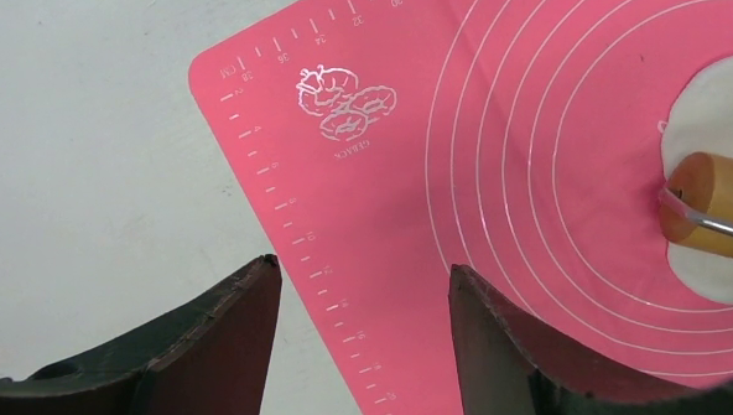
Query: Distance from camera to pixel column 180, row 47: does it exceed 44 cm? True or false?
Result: False.
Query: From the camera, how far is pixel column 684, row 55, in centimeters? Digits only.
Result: 23.5
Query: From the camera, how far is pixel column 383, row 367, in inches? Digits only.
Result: 11.1
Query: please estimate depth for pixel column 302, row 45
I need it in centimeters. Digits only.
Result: 25.1
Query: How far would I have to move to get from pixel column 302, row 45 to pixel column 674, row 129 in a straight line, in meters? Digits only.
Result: 0.176
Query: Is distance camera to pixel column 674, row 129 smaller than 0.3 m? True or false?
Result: True.
